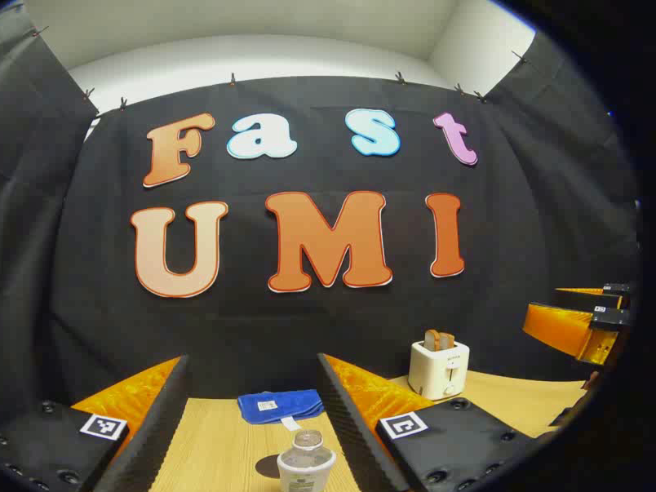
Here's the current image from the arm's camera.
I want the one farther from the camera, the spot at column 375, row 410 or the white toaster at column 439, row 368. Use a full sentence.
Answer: Of the spot at column 375, row 410 and the white toaster at column 439, row 368, the one sitting further away is the white toaster at column 439, row 368.
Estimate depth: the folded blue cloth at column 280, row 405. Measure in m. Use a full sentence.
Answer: The z-distance from the camera to the folded blue cloth at column 280, row 405 is 0.567 m.
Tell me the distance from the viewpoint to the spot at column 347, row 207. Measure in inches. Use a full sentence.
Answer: The distance between the lens and the spot at column 347, row 207 is 29.5 in.
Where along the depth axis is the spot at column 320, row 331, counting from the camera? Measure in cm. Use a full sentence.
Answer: The spot at column 320, row 331 appears at a camera distance of 68.7 cm.
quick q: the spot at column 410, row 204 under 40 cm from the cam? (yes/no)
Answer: no
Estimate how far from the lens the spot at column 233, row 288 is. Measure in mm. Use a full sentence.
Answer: In this image, the depth of the spot at column 233, row 288 is roughly 631 mm.
